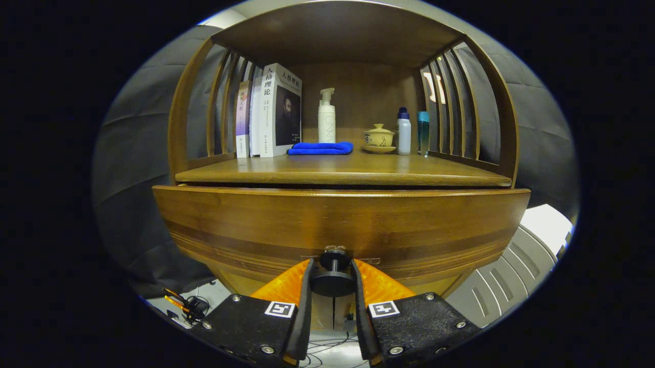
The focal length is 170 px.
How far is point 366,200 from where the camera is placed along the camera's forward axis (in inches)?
5.55

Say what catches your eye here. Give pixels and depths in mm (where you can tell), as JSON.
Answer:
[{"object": "white pump bottle", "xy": [326, 118], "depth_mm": 368}, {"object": "teal bottle", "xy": [423, 132], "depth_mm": 377}, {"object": "yellowish lidded cup", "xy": [379, 138], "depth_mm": 362}, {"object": "wooden drawer", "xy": [337, 225], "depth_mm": 149}, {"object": "countertop", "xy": [343, 171]}, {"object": "bright blue cloth", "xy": [321, 148], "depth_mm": 354}]

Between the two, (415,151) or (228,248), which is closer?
(228,248)

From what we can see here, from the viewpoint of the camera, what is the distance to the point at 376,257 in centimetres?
15.6

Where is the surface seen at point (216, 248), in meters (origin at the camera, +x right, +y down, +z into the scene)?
(-0.159, 0.092, 0.177)

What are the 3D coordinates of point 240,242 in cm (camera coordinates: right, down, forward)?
(-10.7, 6.8, 16.6)

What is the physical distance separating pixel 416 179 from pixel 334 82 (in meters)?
0.465

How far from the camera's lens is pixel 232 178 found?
169mm

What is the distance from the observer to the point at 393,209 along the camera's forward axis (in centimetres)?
14.1

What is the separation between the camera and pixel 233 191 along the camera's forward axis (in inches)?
5.90

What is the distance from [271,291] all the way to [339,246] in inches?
3.28

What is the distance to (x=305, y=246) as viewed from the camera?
0.157 meters

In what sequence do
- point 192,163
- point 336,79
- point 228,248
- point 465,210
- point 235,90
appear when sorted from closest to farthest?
point 465,210, point 228,248, point 192,163, point 235,90, point 336,79

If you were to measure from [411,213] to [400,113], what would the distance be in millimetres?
335

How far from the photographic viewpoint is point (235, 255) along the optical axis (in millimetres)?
173

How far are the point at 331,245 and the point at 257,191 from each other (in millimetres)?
93

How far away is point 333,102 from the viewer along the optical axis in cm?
44.5

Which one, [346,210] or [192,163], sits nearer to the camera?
[346,210]
